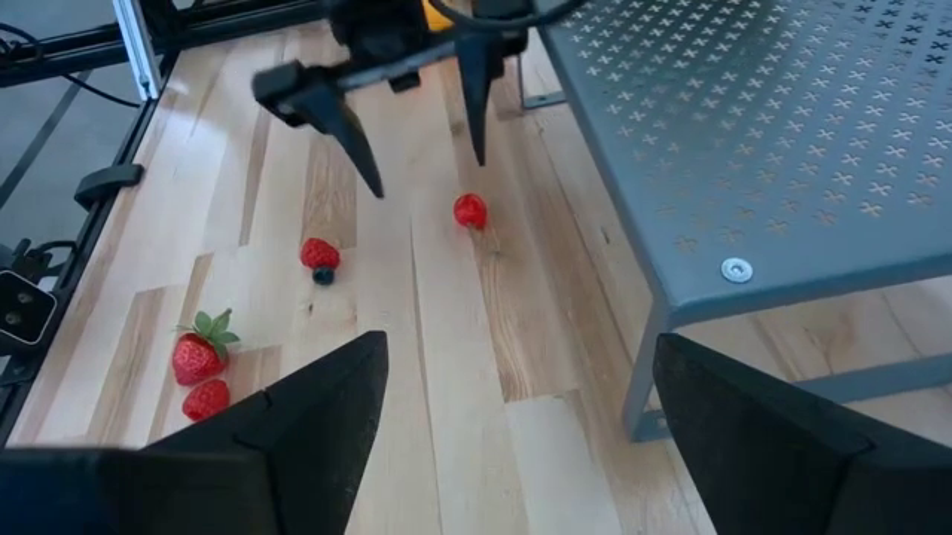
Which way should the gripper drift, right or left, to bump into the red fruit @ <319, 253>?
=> left
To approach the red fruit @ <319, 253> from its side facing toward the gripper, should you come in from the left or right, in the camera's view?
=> right
